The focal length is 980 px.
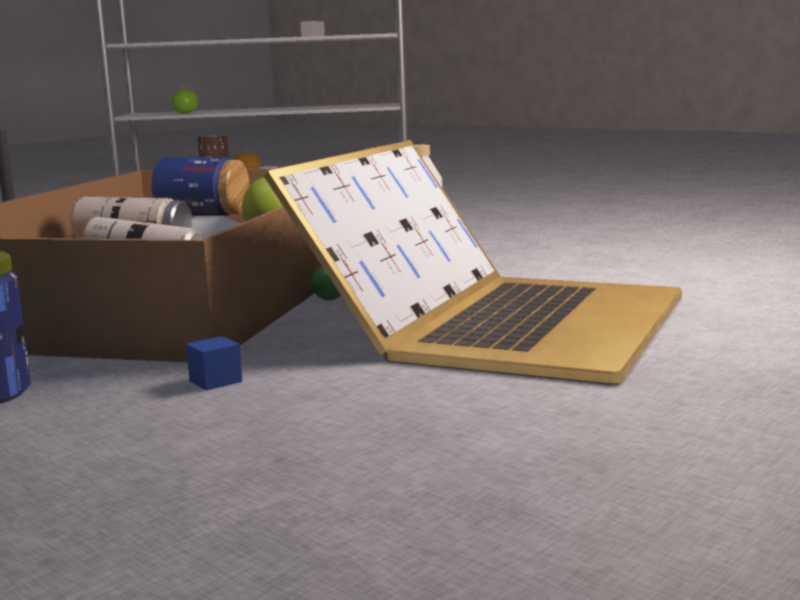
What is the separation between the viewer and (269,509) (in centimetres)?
62.6

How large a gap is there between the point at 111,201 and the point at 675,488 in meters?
0.899

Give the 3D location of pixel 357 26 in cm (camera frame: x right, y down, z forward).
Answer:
(-19.3, -124.5, 444.7)

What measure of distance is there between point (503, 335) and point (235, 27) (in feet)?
13.459

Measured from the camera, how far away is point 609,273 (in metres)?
1.259

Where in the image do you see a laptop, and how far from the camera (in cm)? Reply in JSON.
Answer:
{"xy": [451, 280], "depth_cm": 110.1}

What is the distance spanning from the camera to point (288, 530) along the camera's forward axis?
0.597m

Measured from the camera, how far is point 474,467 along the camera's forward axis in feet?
2.226

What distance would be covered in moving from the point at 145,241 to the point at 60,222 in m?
0.494

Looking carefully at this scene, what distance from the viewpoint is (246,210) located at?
4.172 ft

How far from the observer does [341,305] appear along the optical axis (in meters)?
1.146

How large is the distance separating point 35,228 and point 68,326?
39.0 centimetres

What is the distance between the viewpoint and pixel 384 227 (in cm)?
104.5

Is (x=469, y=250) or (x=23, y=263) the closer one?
(x=23, y=263)

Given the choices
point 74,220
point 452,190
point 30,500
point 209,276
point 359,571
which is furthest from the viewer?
point 452,190

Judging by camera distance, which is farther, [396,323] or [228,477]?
[396,323]

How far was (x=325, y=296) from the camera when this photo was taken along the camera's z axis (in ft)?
3.794

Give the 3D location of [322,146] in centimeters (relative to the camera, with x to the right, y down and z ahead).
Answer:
(-26.6, -52.8, 335.9)
